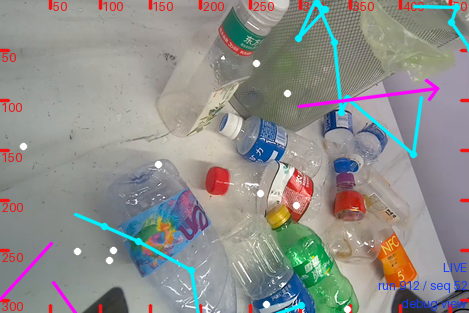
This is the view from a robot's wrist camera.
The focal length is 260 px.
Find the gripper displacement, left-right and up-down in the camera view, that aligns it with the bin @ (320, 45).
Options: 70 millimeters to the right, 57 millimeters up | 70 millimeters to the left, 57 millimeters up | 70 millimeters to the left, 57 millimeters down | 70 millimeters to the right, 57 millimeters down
70 millimeters to the right, 57 millimeters up
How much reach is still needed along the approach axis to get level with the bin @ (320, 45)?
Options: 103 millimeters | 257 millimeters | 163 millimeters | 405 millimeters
257 millimeters
